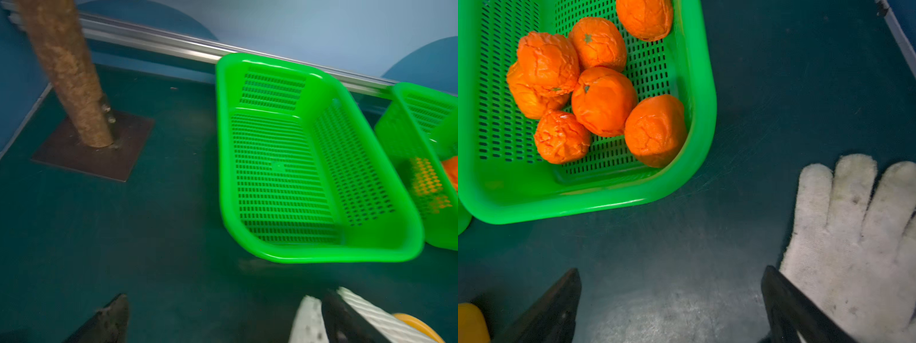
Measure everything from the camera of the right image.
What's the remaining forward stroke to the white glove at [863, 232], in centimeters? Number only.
7.8
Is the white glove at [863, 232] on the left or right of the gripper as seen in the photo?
right
